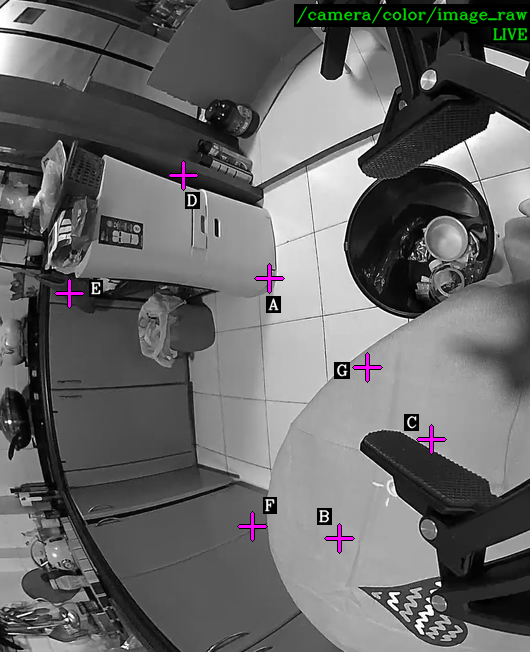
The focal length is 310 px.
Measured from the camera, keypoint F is 34.7 inches away.
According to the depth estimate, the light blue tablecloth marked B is 10.9 inches from the camera.
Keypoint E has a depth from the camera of 43.9 inches.
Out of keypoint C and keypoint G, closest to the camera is keypoint C.
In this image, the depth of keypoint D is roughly 38.6 inches.
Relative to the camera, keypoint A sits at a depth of 46.6 inches.
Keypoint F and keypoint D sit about 48.8 inches from each other.
